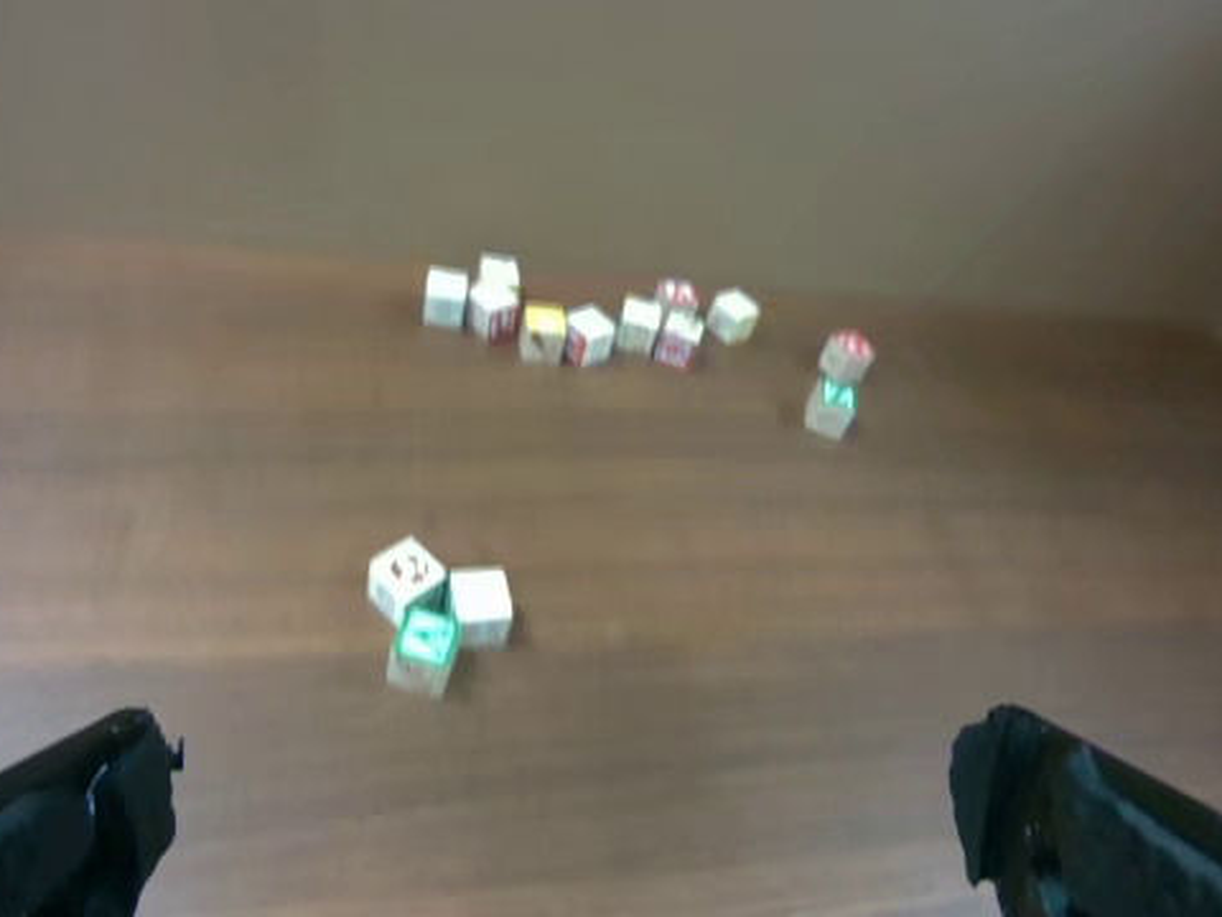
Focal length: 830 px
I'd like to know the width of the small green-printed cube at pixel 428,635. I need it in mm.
30 millimetres
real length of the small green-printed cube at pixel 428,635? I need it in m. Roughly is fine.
0.04 metres
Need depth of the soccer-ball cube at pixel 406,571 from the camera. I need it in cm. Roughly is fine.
44 centimetres
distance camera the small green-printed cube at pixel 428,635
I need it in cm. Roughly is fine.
41 centimetres
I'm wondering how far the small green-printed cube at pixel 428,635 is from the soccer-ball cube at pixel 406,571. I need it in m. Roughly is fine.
0.04 metres
